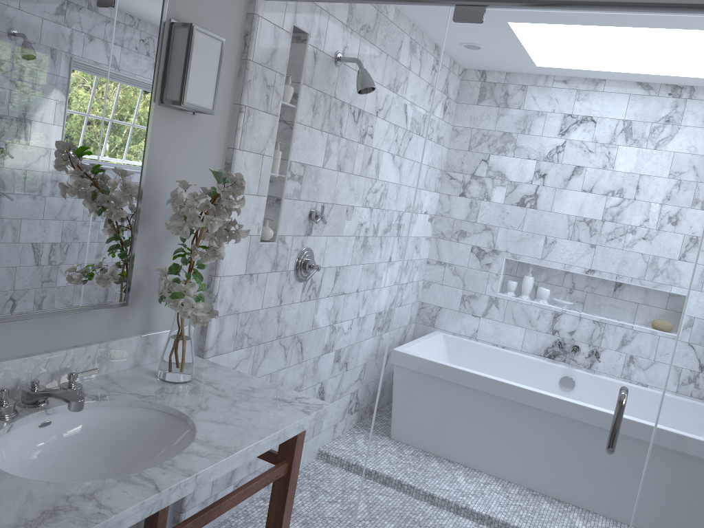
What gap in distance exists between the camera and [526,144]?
21.2 ft

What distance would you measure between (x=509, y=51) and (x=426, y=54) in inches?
34.5

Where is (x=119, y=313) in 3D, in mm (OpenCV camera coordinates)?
(-751, 159, 1967)

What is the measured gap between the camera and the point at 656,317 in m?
5.51

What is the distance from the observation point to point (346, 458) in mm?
4813

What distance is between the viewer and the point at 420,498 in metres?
4.39

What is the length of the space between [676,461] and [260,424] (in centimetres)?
381

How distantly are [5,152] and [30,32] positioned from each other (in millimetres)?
299

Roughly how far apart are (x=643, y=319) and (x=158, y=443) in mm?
4959

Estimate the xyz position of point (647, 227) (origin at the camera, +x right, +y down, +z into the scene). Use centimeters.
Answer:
(279, -35, 576)

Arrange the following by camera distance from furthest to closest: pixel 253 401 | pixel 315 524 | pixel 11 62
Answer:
pixel 315 524 > pixel 253 401 > pixel 11 62

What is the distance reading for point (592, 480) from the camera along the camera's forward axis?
4427 millimetres

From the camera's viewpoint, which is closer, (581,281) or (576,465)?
(576,465)

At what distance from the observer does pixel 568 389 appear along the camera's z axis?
5.31m

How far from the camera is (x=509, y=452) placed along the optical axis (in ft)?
15.2

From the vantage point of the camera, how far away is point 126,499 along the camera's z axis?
128 cm

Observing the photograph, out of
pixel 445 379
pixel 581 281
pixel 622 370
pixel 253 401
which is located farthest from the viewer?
pixel 581 281

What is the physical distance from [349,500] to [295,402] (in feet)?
8.99

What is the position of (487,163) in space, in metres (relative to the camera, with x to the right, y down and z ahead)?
(1.45, -1.07, 6.51)

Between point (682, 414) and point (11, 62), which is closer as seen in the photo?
point (11, 62)

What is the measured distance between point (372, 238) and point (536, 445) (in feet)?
7.54

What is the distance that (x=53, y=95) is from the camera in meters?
1.57

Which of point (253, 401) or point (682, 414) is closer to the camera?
point (253, 401)
